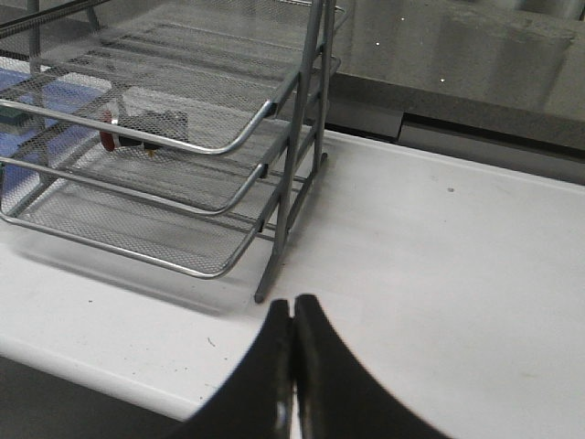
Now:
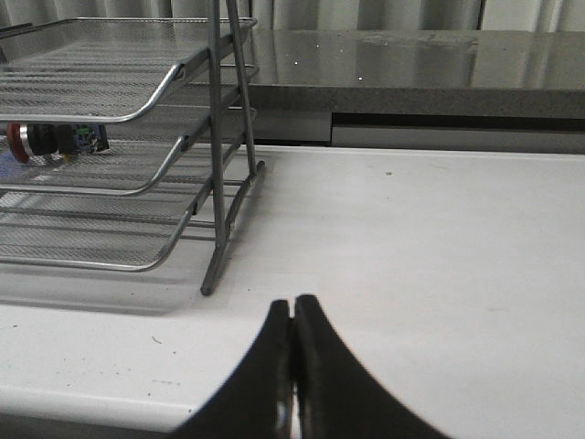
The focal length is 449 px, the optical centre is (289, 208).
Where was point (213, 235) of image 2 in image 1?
[272, 236]
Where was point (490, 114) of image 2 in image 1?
[571, 145]
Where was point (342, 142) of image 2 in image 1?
[409, 141]
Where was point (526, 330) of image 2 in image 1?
[553, 403]
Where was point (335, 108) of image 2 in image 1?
[409, 108]
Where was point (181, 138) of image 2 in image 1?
[261, 165]
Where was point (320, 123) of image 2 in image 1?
[390, 117]
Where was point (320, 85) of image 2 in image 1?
[399, 83]
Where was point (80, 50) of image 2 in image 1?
[168, 20]
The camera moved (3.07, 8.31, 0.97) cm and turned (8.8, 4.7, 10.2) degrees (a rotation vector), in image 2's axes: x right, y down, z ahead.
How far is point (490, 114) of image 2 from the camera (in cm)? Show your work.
In image 1: (571, 145)
Lens distortion: small
Corrected for the turn = (571, 145) rotated by (-8.8, -4.7, -10.2) degrees = (509, 173)
Disparity in y = 173 - 114 = 59 px
Pixels from centre = 173 - 208 = -35 px
Depth = (focal length * move down - pixels from centre * move ahead) / disparity = (449 * 8.31 - (-35) * 0.97) / 59 = (3731.19 - (-33.95)) / 59 = 3765.14 / 59 = 63.8 cm
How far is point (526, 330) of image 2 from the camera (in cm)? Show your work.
In image 1: (553, 403)
Lens distortion: small
Corrected for the turn = (553, 403) rotated by (-8.8, -4.7, -10.2) degrees = (559, 429)
Disparity in y = 429 - 330 = 99 px
Pixels from centre = 429 - 208 = 221 px
Depth = (focal length * move down - pixels from centre * move ahead) / disparity = (449 * 8.31 - 221 * 0.97) / 99 = (3731.19 - 214.37) / 99 = 3516.82 / 99 = 35.5 cm
